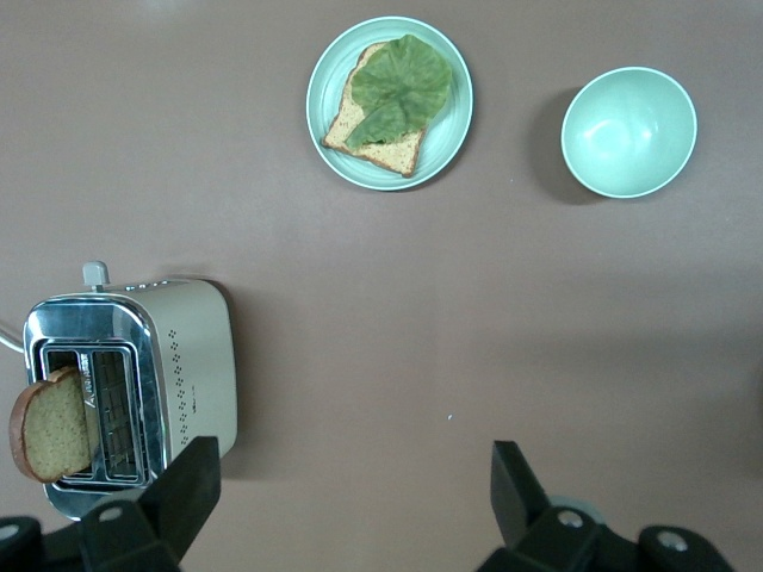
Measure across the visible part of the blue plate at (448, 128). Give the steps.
True size ≈ 19.9 cm
Edges: (306, 103), (472, 103)
Size in the image = 472 - 306 = 166 px
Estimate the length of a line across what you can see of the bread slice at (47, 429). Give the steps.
True size ≈ 10.5 cm
Edges: (41, 381), (54, 480)
Size in the image = √((54 - 41)² + (480 - 381)²) = 100 px
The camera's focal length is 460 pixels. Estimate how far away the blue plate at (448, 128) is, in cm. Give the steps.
Depth = focal length × true size / size in the image = 460 × 19.9 / 166 = 55.1 cm
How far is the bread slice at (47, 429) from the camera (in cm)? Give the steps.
Depth = focal length × true size / size in the image = 460 × 10.5 / 100 = 48.3 cm
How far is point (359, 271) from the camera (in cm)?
59.6
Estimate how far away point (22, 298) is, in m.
0.670
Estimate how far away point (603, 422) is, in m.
0.580
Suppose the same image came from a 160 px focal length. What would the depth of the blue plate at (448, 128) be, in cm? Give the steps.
Depth = focal length × true size / size in the image = 160 × 19.9 / 166 = 19.2 cm
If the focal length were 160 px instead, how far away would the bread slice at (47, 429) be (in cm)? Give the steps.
Depth = focal length × true size / size in the image = 160 × 10.5 / 100 = 16.8 cm
